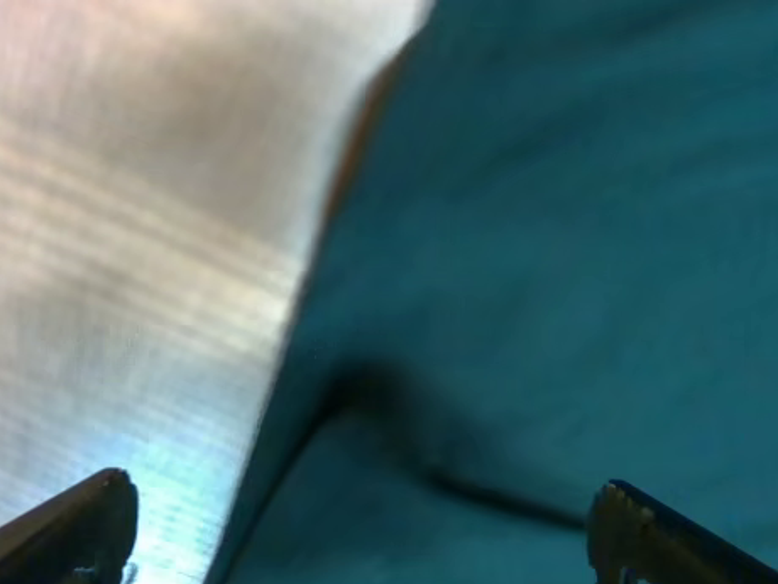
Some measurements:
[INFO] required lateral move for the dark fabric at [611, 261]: right
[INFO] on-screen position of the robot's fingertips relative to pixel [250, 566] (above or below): above
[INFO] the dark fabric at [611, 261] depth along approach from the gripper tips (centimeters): 8.1
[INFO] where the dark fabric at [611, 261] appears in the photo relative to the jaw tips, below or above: above
